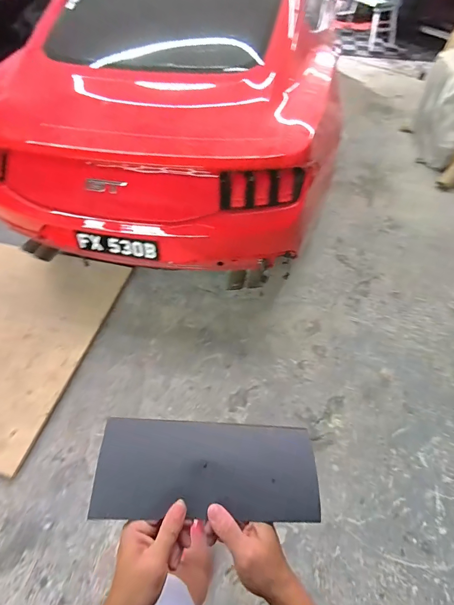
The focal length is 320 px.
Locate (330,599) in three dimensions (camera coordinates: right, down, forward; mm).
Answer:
(375, 1074, 1150)

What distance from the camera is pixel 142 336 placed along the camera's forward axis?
5.957 ft

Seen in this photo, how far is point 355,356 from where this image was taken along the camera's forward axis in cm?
180.4

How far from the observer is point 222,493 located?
1.264 ft

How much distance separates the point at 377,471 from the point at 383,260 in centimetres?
126.0

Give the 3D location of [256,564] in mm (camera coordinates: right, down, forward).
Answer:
(33, 292, 354)

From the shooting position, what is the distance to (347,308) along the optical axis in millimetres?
2020

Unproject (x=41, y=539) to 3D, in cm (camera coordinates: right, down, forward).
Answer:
(-72.9, 93.3, 125.0)

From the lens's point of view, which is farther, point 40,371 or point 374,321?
point 374,321

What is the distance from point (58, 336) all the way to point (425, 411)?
6.295 ft

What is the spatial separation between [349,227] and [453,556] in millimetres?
1919

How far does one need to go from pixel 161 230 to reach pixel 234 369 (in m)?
0.772

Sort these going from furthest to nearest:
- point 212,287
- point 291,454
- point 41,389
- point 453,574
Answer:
point 212,287 → point 41,389 → point 453,574 → point 291,454

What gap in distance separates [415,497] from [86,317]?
1831mm

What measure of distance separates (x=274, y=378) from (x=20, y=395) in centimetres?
125.9

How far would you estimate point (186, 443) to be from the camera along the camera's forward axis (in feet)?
1.334

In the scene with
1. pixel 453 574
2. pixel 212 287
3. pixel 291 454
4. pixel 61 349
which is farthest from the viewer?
pixel 212 287

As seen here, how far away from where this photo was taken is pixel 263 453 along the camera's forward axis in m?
0.414

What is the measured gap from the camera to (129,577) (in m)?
0.340

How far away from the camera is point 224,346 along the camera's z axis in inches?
71.18

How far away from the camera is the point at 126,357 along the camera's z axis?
1718 mm

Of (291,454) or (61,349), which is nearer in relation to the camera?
(291,454)

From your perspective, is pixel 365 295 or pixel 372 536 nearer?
pixel 372 536
